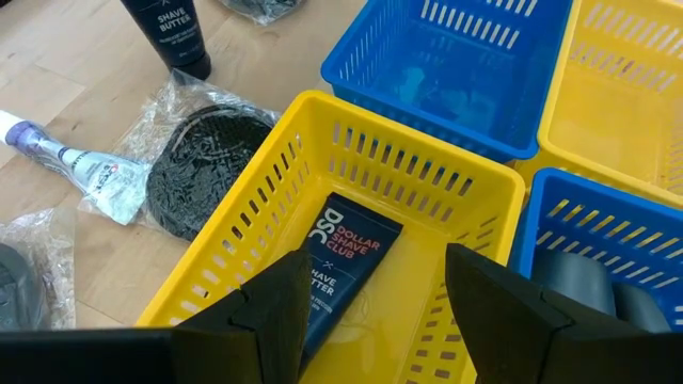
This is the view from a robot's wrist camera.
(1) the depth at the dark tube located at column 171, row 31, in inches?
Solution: Maybe 8.1 in.
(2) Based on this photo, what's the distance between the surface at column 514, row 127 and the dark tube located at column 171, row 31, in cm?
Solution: About 21.2 cm, straight-line.
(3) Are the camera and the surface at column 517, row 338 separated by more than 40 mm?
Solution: yes
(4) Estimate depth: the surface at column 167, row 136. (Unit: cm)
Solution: It's 21.2 cm away.
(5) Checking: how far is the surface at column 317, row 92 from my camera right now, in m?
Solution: Roughly 0.168 m from the viewpoint.
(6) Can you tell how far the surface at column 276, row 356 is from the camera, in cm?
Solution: The camera is 7.1 cm from the surface at column 276, row 356.
